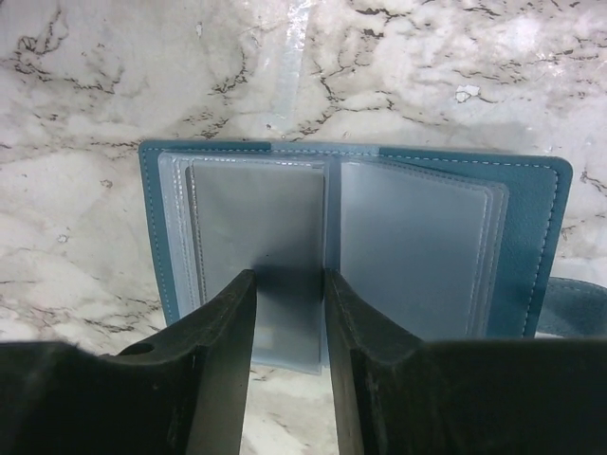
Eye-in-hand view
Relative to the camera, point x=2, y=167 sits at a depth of 7.0 inches.
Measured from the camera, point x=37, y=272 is 7.8 inches away.
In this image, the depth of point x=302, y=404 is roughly 7.6 inches.
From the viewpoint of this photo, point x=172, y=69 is 5.7 inches away.
